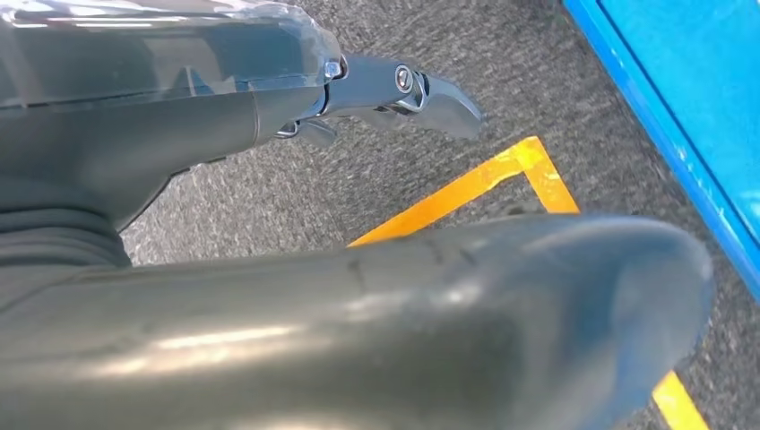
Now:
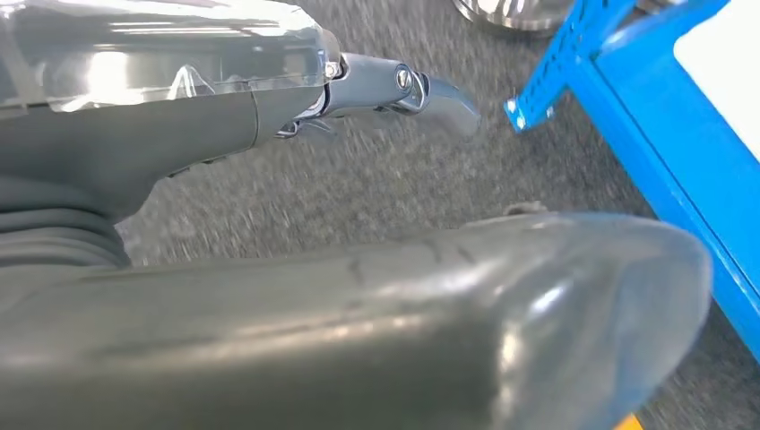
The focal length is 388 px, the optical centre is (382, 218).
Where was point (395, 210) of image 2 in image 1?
[397, 55]
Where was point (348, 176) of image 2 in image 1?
[347, 31]
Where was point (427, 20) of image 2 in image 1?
out of view
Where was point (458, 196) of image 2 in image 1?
[461, 26]
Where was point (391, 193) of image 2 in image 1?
[391, 38]
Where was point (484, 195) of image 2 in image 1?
[490, 18]
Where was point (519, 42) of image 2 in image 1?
out of view
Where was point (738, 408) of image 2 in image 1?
out of view
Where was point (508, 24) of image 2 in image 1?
out of view
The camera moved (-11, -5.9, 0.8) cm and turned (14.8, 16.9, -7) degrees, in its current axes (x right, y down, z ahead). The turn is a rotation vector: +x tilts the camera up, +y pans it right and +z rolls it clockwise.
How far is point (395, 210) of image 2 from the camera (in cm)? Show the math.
In image 1: (397, 55)
Lens distortion: small
Without the rotation = (397, 55) rotated by (-14.8, -16.9, 7) degrees = (296, 157)
Disparity in x = 296 - 395 = -99 px
Pixels from centre = 296 - 382 = -86 px
Depth = (focal length * move right - pixels from centre * move ahead) / disparity = (388 * (-11) - (-86) * 0.8) / (-99) = (-4268 - (-68.8)) / (-99) = -4199.2 / (-99) = 42.4 cm
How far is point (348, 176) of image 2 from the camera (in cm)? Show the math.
In image 1: (347, 31)
Lens distortion: small
Without the rotation = (347, 31) rotated by (-14.8, -16.9, 7) degrees = (251, 126)
Disparity in x = 251 - 348 = -97 px
Pixels from centre = 251 - 382 = -131 px
Depth = (focal length * move right - pixels from centre * move ahead) / disparity = (388 * (-11) - (-131) * 0.8) / (-97) = (-4268 - (-104.8)) / (-97) = -4163.2 / (-97) = 42.9 cm
